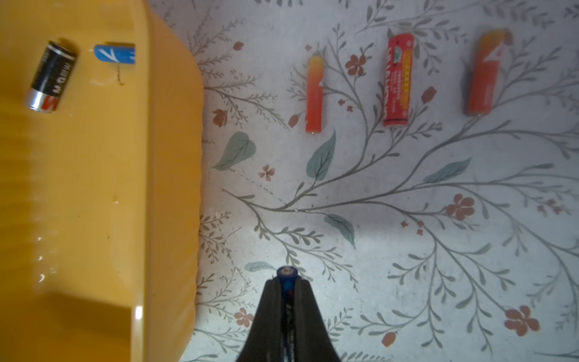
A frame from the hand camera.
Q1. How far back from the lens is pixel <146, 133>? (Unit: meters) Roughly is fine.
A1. About 0.09 m

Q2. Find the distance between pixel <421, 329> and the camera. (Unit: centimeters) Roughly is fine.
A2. About 14 cm

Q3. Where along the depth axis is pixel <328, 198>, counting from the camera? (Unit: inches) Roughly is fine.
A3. About 5 in

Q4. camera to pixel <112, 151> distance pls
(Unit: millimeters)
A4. About 158 mm

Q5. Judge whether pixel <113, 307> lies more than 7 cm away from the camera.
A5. Yes

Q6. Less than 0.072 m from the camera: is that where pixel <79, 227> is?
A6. No

